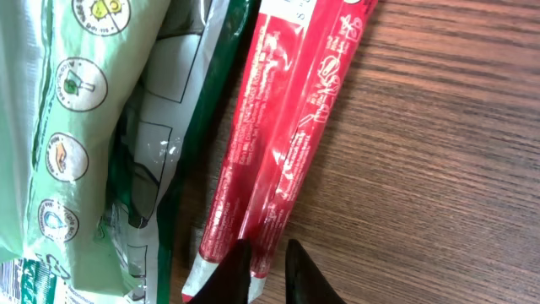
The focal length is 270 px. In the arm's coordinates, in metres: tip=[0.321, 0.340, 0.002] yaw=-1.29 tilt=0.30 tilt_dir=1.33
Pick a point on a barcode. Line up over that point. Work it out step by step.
Barcode: at (299, 12)
Going straight down, the gripper lands at: (267, 249)
Error right in the picture ≈ 0.009 m
Error up in the picture ≈ 0.074 m
Picture right, in the arm's axes = (cos(yaw), sin(yaw)) = (cos(-1.29), sin(-1.29)) = (0.277, -0.961)
Picture up, in the arm's axes = (-sin(yaw), cos(yaw)) = (0.961, 0.277)
Move = error right · picture right + error up · picture up = 0.009 · (0.277, -0.961) + 0.074 · (0.961, 0.277) = (0.074, 0.012) m
New position = tip + move = (0.321, 0.340) + (0.074, 0.012) = (0.395, 0.352) m
Distance to move = √(0.074² + 0.012²) = 0.075 m
Lined up already (within 0.02 m)? 0.075 ≥ 0.02, so no
